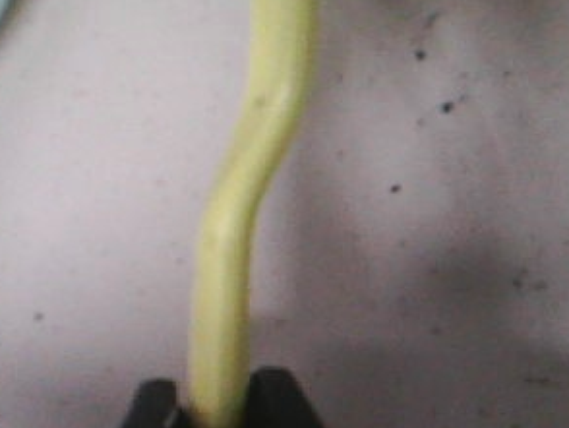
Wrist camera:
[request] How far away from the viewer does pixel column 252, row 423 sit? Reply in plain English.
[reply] The range from the camera to pixel column 252, row 423 is 10.4 cm.
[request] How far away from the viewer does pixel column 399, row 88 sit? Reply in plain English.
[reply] The range from the camera to pixel column 399, row 88 is 13.4 cm.
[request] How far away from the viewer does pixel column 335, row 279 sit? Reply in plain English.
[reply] The range from the camera to pixel column 335, row 279 is 13.5 cm.
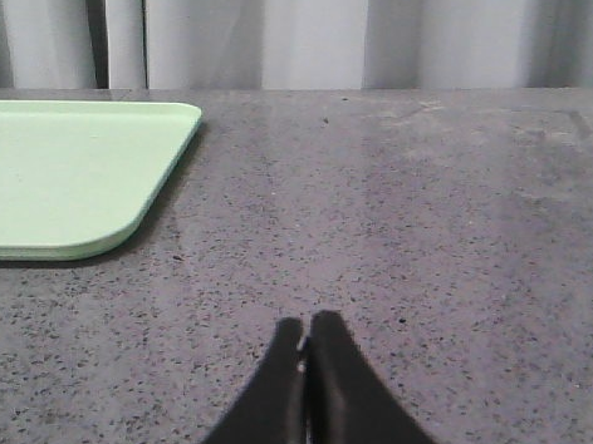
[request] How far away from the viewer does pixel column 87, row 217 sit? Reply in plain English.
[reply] The range from the camera to pixel column 87, row 217 is 37.1 cm.
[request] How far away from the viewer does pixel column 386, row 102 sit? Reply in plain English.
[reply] The range from the camera to pixel column 386, row 102 is 59.7 cm.
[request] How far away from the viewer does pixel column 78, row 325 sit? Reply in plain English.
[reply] The range from the camera to pixel column 78, row 325 is 27.8 cm.
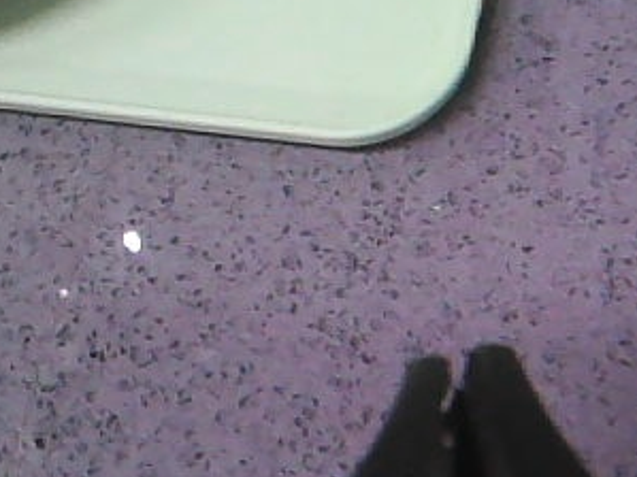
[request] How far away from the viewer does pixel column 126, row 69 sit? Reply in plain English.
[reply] The range from the camera to pixel column 126, row 69 is 31.2 cm.
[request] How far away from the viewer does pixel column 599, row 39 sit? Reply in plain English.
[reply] The range from the camera to pixel column 599, row 39 is 28.7 cm.
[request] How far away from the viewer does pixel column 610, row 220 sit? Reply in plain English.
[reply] The range from the camera to pixel column 610, row 220 is 26.8 cm.
